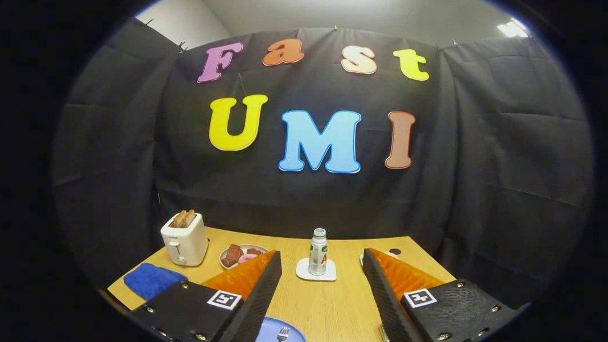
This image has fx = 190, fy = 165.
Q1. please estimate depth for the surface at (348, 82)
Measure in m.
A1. Around 0.545 meters.

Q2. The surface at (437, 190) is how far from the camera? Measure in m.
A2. Around 0.540 meters.

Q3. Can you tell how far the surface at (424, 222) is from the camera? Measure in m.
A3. Around 0.555 meters.

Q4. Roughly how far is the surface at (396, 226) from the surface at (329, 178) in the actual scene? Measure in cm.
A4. Around 31.1 centimeters.

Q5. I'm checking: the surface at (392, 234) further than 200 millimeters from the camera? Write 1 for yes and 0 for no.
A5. 1

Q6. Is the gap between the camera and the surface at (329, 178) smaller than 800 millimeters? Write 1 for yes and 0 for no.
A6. 1

